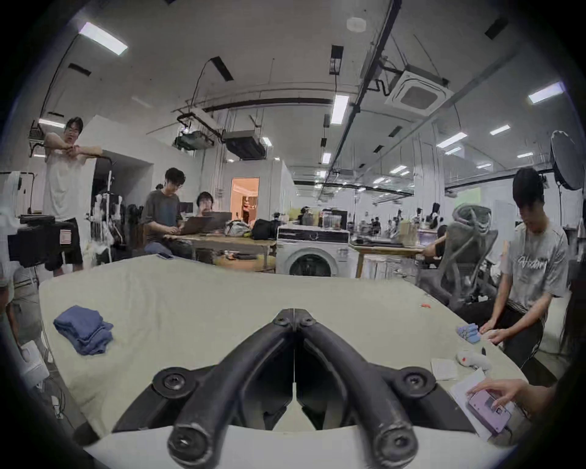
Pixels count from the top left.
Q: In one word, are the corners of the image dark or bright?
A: Dark
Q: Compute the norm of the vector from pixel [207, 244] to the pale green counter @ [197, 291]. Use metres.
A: 0.89
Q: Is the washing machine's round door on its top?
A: No, the round door is on the front of the machine.
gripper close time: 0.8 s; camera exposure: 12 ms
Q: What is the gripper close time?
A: 0.8 s
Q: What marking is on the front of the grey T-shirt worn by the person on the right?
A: White lettering
